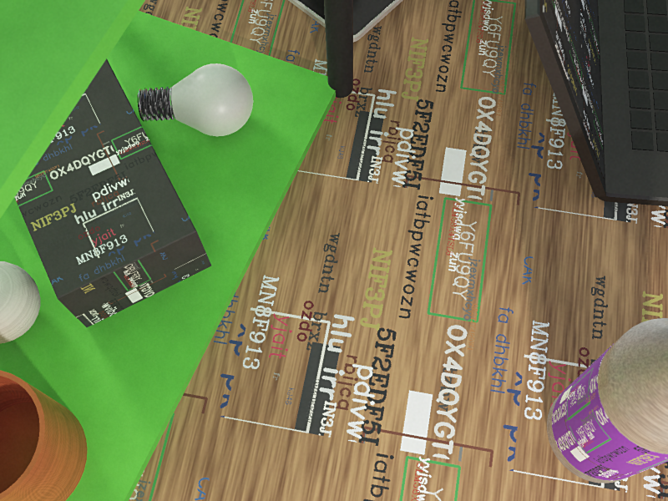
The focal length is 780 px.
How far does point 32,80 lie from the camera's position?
0.280 m

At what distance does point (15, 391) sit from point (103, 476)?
0.080 m

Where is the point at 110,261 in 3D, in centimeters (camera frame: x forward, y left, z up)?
(50.9, 14.6, -0.7)

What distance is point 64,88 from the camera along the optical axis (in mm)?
279

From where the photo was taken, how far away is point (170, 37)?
65.7 cm

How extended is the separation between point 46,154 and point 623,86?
1.459ft

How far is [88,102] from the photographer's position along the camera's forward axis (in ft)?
1.834

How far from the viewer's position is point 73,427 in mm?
503

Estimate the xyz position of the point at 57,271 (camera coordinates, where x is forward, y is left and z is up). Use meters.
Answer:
(0.507, 0.180, -0.014)

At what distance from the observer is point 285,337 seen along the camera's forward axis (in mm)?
560

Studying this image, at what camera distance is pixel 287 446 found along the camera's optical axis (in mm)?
529

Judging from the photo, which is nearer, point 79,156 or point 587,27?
point 79,156

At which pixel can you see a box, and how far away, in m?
(107, 210), 0.524 m

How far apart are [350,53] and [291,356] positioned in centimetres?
23.3

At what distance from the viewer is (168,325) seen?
55.6cm

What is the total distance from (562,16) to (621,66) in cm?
17.8

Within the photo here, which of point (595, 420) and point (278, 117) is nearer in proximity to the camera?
point (595, 420)

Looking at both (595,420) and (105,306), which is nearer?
(595,420)
